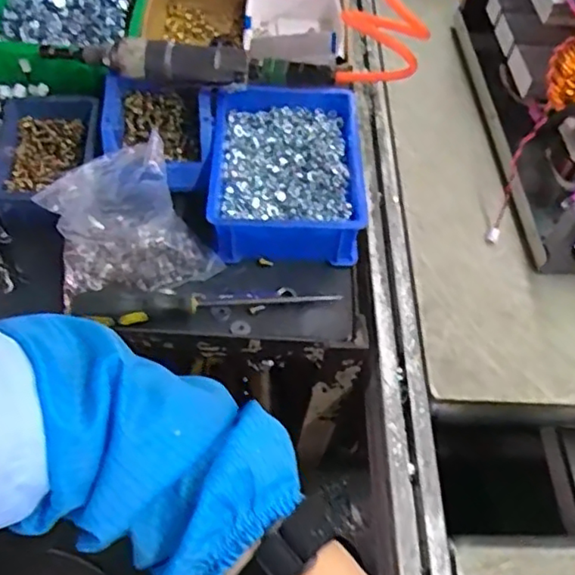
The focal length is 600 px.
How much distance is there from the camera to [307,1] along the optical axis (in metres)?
0.802

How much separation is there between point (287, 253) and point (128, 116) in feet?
0.782

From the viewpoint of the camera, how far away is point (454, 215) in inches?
26.29

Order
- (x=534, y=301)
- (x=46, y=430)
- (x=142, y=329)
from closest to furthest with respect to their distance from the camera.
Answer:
(x=46, y=430) → (x=142, y=329) → (x=534, y=301)

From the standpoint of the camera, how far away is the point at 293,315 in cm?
56.4

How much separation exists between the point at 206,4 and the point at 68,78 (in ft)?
0.829

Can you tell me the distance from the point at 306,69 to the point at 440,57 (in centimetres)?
30.7

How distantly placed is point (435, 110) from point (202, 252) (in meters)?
0.371

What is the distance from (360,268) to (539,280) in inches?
7.32

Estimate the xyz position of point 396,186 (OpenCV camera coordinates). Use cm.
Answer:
(12.4, -11.5, 68.8)

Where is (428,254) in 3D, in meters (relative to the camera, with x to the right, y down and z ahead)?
(0.147, -0.034, 0.630)

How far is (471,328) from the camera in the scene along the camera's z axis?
1.897 feet

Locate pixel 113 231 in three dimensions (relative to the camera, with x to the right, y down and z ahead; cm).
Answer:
(-16.4, -5.2, 57.1)

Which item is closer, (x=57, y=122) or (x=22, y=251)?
(x=22, y=251)

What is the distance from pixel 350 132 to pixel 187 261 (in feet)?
0.741

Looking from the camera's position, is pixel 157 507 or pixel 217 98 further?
pixel 217 98

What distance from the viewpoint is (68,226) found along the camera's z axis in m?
0.543

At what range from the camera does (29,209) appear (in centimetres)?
57.3

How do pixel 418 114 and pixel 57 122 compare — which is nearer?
pixel 57 122

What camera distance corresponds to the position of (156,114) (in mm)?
682

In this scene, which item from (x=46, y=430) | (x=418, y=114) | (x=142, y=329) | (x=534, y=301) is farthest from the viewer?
(x=418, y=114)

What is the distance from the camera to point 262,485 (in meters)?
0.307

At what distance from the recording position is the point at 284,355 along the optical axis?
1.840 ft
